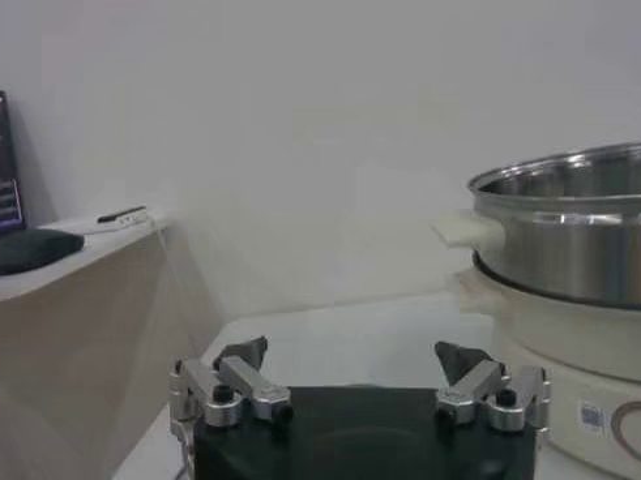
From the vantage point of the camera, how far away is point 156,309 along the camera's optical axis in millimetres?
811

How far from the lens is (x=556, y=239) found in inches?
11.47

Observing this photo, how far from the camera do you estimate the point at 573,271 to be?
28.7 centimetres

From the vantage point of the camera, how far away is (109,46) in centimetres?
70.1

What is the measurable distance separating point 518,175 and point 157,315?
26.10 inches

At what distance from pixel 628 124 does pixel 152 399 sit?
96.3 centimetres

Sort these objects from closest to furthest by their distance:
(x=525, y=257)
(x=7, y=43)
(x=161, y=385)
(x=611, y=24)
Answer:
(x=525, y=257)
(x=611, y=24)
(x=7, y=43)
(x=161, y=385)

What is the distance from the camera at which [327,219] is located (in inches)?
28.41

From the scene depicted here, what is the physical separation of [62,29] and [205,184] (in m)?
0.335

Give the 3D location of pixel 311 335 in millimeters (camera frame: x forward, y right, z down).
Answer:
(648, -13, 144)

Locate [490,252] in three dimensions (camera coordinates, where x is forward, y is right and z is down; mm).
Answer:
(353, 142, 10)

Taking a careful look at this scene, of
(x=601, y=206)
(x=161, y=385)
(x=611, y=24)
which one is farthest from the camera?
(x=161, y=385)

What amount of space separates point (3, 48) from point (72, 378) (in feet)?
2.014

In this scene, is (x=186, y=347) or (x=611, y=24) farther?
(x=186, y=347)

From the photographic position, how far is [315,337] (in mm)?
640

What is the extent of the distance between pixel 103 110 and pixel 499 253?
677 mm

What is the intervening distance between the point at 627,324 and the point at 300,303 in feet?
1.795

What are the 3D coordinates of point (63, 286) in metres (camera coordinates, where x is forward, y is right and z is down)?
(0.823, -0.485, 0.087)

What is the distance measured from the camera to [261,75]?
2.227ft

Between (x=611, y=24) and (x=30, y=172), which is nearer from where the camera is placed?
(x=611, y=24)

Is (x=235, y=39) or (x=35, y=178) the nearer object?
(x=235, y=39)

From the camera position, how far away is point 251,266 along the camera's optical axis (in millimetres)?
762

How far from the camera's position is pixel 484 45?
24.50 inches
